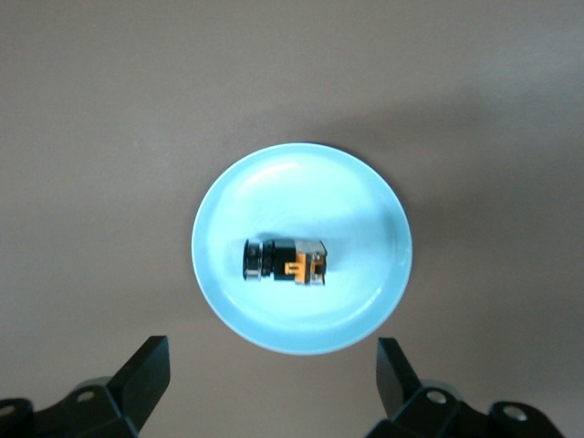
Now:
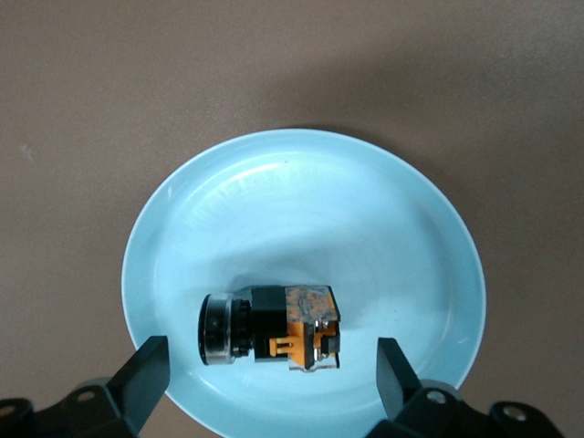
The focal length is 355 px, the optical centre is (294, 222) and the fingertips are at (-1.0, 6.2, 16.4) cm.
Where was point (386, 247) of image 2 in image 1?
[356, 219]
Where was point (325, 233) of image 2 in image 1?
[320, 207]
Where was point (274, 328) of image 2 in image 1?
[288, 256]
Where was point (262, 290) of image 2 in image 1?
[280, 240]
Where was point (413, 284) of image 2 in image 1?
[371, 243]
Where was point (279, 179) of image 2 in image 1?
[296, 173]
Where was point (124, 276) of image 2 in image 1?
[194, 228]
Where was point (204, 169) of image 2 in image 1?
[250, 164]
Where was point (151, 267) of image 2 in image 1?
[211, 223]
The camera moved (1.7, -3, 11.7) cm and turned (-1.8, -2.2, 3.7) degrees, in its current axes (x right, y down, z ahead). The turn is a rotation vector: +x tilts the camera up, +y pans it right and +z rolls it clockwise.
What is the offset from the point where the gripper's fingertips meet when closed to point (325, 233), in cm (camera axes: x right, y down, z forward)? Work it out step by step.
Same point in image 1: (320, 207)
Lens distortion: small
Corrected for the turn = (320, 207) rotated by (1.8, 2.2, -3.7) degrees = (332, 194)
Parallax in y = 194 − 233 = -39 px
Pixels from centre = 194 − 222 = -28 px
Depth = (focal length × move down − pixels from centre × move ahead) ÷ parallax = (355 × (-3) − (-28) × 11.7) ÷ (-39) = (-1065 − (-327.6)) ÷ (-39) = -737.4 ÷ (-39) = 18.9 cm
Right of the camera = (x − centre x) × depth ÷ focal length = (325 − 294) × 18.9 ÷ 355 = 1.7 cm
Down from the camera = (y − centre y) × depth ÷ focal length = (233 − 222) × 18.9 ÷ 355 = 0.6 cm
Offset = (right, down, depth) − fingertips = (1.7, 0.6, 18.9) − (-1.0, 6.2, 16.4) = (2.7, -5.6, 2.5) cm
Between the fingers? no
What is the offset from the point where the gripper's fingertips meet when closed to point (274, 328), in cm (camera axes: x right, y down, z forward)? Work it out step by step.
Same point in image 1: (288, 256)
Lens distortion: small
Corrected for the turn = (288, 256) rotated by (1.8, 2.2, -3.7) degrees = (303, 245)
Parallax in y = 245 − 328 = -83 px
Pixels from centre = 245 − 222 = 23 px
Depth = (focal length × move down − pixels from centre × move ahead) ÷ parallax = (355 × (-3) − 23 × 11.7) ÷ (-83) = (-1065 − 269.1) ÷ (-83) = -1334.1 ÷ (-83) = 16.1 cm
Right of the camera = (x − centre x) × depth ÷ focal length = (274 − 294) × 16.1 ÷ 355 = -0.9 cm
Down from the camera = (y − centre y) × depth ÷ focal length = (328 − 222) × 16.1 ÷ 355 = 4.8 cm
Offset = (right, down, depth) − fingertips = (-0.9, 4.8, 16.1) − (-1.0, 6.2, 16.4) = (0.1, -1.4, -0.3) cm
Between the fingers? maybe
